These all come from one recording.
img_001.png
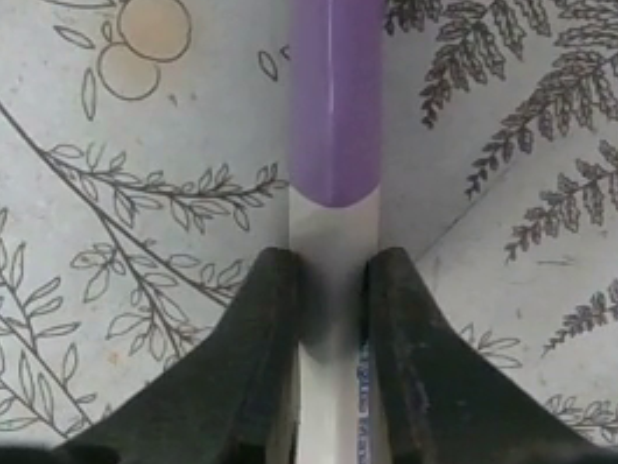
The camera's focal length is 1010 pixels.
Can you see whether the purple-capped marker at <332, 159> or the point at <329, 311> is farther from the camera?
Ranking the purple-capped marker at <332, 159> and the point at <329, 311> by depth, the farther comes out as the purple-capped marker at <332, 159>.

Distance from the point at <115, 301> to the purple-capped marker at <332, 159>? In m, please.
The distance separating the purple-capped marker at <332, 159> and the point at <115, 301> is roughly 0.043 metres.

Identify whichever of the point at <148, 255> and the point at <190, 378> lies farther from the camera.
From the camera's viewpoint, the farther of the point at <148, 255> and the point at <190, 378> is the point at <148, 255>.

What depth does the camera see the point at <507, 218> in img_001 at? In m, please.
The point at <507, 218> in img_001 appears at a camera distance of 0.150 metres.

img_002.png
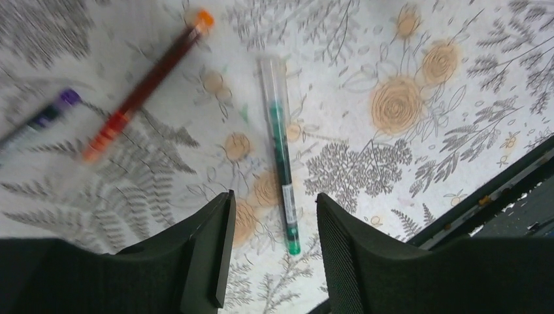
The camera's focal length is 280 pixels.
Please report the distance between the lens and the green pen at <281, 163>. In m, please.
The distance between the lens and the green pen at <281, 163> is 0.194 metres.

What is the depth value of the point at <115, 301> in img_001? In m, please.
The estimated depth of the point at <115, 301> in img_001 from the camera is 0.155 metres.

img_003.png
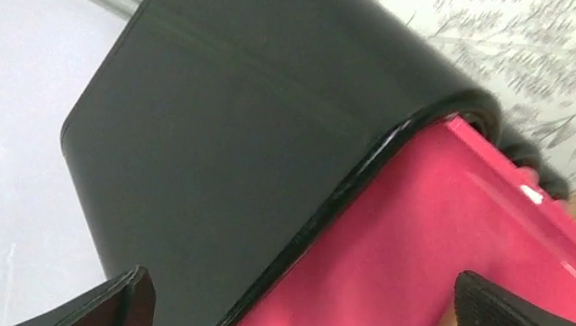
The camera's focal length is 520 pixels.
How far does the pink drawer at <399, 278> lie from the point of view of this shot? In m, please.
The distance between the lens and the pink drawer at <399, 278> is 0.214 metres.

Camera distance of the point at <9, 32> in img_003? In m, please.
Looking through the camera, the point at <9, 32> in img_003 is about 0.529 metres away.

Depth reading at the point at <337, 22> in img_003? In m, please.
Seen from the camera, the point at <337, 22> in img_003 lies at a depth of 0.211 metres.

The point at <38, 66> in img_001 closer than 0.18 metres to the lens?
Yep

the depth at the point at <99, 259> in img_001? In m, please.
The point at <99, 259> in img_001 lies at roughly 0.152 metres from the camera.

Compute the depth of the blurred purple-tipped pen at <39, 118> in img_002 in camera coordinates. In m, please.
The depth of the blurred purple-tipped pen at <39, 118> in img_002 is 0.155 metres.

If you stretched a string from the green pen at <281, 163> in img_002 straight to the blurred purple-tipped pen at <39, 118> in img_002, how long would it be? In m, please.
Taking depth into account, the green pen at <281, 163> in img_002 and the blurred purple-tipped pen at <39, 118> in img_002 are 0.143 metres apart.

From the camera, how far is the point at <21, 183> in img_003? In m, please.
The distance between the lens and the point at <21, 183> in img_003 is 0.506 metres.

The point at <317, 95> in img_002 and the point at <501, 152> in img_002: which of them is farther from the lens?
As for the point at <317, 95> in img_002 and the point at <501, 152> in img_002, the farther away is the point at <501, 152> in img_002.

